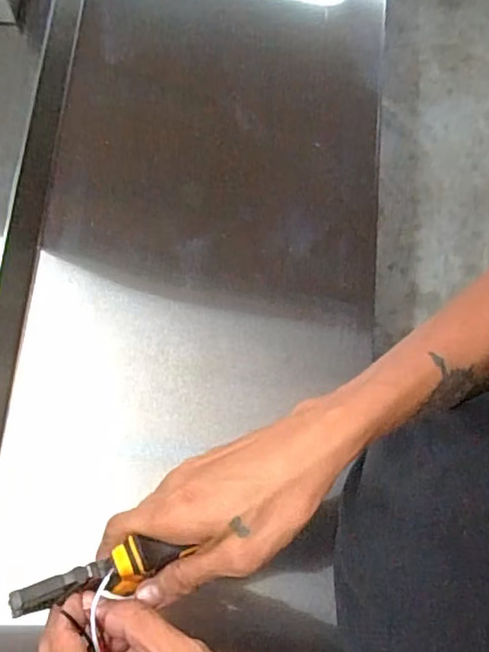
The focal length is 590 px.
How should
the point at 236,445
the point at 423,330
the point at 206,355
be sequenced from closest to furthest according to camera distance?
the point at 236,445
the point at 423,330
the point at 206,355

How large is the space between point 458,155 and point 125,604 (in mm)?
1640

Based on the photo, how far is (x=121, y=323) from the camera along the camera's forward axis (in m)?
0.532

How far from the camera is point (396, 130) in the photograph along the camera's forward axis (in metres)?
1.685

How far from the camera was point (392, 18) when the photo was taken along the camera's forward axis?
1848mm

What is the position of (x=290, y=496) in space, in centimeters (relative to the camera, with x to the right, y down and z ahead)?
(2.6, 9.5, 31.3)

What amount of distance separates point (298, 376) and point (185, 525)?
28.0 cm

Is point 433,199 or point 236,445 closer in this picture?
point 236,445

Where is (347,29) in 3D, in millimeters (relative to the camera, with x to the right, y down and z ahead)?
(288, -799, 1794)

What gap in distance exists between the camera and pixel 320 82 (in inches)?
68.17

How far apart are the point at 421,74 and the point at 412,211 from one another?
0.418 m

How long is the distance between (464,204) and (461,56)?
0.456 m

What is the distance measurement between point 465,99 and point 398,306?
648 millimetres

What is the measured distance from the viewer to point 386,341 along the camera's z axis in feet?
4.767

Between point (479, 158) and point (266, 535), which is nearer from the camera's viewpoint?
point (266, 535)

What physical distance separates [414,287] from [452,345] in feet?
3.942

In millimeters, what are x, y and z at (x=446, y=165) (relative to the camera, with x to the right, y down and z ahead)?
(541, -412, 1677)

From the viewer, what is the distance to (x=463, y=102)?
1733 mm

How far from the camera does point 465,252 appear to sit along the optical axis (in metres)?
1.586

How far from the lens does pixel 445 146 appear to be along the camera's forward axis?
5.573ft

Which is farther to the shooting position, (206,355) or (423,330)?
(206,355)

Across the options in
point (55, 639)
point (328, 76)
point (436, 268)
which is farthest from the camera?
point (328, 76)
